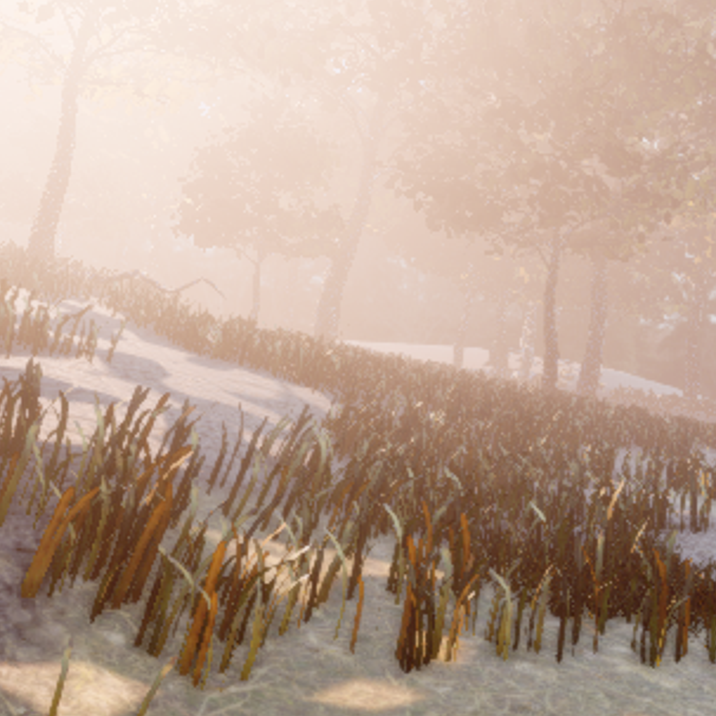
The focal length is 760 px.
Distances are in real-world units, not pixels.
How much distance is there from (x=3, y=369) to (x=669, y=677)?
11453 mm

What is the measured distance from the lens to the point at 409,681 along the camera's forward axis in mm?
6524

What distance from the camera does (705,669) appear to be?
291 inches

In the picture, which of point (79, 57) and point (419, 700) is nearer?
point (419, 700)

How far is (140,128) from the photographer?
58.6 meters

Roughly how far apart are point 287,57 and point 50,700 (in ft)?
109

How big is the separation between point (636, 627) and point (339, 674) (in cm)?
332

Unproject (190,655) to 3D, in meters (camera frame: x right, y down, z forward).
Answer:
(-1.23, 2.21, 5.83)

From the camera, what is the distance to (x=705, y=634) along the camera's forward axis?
845cm

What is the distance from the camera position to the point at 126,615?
6.48 metres

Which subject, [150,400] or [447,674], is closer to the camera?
[447,674]

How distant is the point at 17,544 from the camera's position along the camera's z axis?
6921 mm

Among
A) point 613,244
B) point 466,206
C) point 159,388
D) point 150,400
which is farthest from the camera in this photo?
point 613,244

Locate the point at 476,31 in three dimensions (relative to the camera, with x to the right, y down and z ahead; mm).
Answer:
(5949, -16178, 36538)

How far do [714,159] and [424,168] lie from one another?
2064cm

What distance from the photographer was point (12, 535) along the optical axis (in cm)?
705

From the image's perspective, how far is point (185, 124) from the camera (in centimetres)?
6084

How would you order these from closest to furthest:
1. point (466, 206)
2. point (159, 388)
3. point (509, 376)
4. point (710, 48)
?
point (159, 388), point (466, 206), point (710, 48), point (509, 376)

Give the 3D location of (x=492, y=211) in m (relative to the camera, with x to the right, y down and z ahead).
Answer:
(6.93, -7.48, 37.60)

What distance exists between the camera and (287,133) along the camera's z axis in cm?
4557

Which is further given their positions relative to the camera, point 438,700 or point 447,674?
point 447,674

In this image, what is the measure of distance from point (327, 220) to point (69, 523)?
37.1 m

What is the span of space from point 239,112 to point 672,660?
5640 cm
